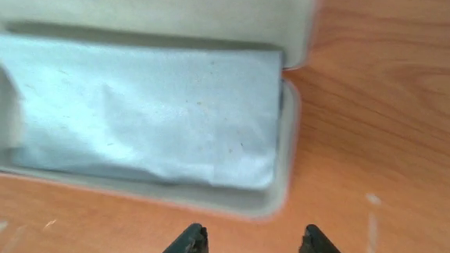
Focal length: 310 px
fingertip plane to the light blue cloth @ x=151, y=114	7.0 cm
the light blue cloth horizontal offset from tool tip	Left by 5.2 cm
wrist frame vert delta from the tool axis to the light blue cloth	Up by 1.0 cm
